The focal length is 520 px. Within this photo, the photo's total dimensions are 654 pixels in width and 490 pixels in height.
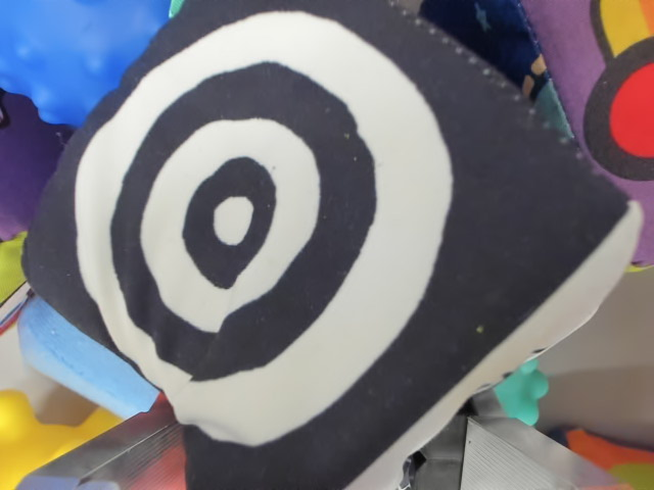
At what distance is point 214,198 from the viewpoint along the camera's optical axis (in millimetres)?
115

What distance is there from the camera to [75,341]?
14.4 centimetres

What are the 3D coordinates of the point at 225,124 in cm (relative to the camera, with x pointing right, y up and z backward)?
(-2.4, 2.7, -11.4)

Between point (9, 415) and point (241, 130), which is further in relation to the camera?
point (9, 415)

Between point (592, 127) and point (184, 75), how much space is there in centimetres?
8.7

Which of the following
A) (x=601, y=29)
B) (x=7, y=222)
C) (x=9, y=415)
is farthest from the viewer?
(x=9, y=415)

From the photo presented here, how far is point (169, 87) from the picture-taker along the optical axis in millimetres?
120

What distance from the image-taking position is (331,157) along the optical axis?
3.94 inches

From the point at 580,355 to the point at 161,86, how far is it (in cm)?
17.5

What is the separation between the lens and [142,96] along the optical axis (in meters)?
0.123

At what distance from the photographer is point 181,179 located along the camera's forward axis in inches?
4.67

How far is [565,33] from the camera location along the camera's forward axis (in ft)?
0.307

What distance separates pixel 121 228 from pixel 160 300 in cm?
2.1

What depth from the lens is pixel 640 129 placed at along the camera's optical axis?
9.8cm

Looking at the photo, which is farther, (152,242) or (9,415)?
(9,415)

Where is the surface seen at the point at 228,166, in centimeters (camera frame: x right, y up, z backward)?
(-2.3, 1.7, -11.3)

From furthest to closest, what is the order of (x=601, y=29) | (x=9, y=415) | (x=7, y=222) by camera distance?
(x=9, y=415) → (x=7, y=222) → (x=601, y=29)

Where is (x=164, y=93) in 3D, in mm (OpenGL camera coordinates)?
(-40, 36, -120)

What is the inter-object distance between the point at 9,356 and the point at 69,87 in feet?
0.451

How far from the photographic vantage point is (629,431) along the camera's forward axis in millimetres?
211

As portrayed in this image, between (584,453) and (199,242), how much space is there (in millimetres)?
162

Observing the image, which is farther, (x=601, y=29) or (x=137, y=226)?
(x=137, y=226)

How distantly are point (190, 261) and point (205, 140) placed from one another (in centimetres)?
2.8
